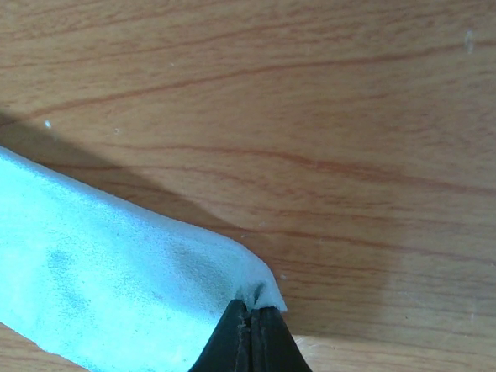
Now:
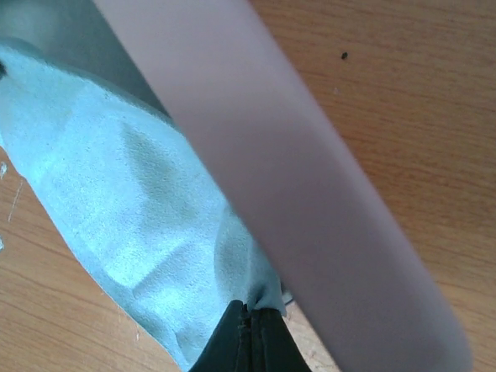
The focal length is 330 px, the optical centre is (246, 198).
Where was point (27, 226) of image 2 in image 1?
out of view
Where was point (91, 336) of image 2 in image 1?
out of view
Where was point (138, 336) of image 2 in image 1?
out of view
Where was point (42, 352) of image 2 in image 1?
out of view
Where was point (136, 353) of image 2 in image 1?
out of view
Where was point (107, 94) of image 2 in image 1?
out of view
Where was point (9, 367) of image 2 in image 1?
out of view
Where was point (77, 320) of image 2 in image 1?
out of view
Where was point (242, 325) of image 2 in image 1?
on the gripper
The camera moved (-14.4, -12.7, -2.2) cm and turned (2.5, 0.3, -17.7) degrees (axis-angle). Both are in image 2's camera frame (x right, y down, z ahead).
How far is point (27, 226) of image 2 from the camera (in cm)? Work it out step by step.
Same point in image 1: out of view, so can't triangulate
Depth ≈ 15.0 cm
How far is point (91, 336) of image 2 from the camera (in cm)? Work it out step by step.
Same point in image 1: out of view, so can't triangulate
Depth ≈ 15.2 cm
